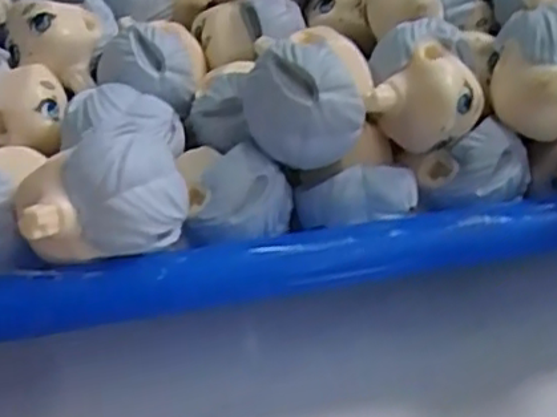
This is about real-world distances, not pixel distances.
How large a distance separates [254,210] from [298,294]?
0.018 metres

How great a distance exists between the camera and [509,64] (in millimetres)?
149

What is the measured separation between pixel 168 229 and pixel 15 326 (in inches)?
1.16

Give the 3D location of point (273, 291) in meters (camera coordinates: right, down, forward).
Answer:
(-0.001, 0.015, 0.131)

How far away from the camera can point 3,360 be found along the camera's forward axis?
124mm

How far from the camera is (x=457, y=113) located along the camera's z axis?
139mm

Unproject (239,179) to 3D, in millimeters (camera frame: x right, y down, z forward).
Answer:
(-7, -5, 138)

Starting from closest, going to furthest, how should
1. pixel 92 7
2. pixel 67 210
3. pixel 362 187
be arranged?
1. pixel 67 210
2. pixel 362 187
3. pixel 92 7

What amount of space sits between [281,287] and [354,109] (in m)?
0.035

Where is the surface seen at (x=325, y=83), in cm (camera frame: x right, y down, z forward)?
(0.8, -2.2, 12.9)

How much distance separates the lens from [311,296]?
134 mm

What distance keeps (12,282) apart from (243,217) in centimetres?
4.1

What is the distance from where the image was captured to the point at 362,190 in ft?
0.463

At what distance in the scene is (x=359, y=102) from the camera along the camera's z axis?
13.5cm

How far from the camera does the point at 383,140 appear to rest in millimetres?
154

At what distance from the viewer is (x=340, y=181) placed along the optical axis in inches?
5.57

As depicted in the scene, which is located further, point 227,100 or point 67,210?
point 227,100

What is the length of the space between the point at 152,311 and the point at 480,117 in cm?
7.4

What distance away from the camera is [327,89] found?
12.9 centimetres

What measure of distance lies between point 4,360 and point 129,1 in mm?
92

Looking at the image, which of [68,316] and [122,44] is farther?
[122,44]

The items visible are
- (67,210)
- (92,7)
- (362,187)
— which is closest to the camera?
(67,210)

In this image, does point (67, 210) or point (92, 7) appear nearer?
point (67, 210)
